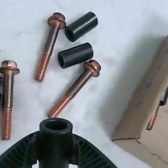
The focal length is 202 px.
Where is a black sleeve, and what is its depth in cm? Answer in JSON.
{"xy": [55, 161], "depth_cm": 12.2}
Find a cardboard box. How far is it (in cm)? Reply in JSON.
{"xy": [140, 103], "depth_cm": 19.7}
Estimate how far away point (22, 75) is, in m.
0.21
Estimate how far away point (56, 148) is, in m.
0.12
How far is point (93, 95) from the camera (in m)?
0.22
